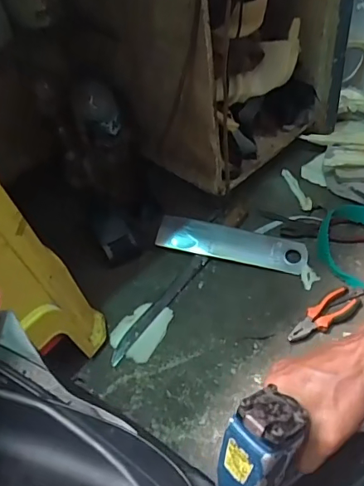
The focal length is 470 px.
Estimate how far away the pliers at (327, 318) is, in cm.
85.3
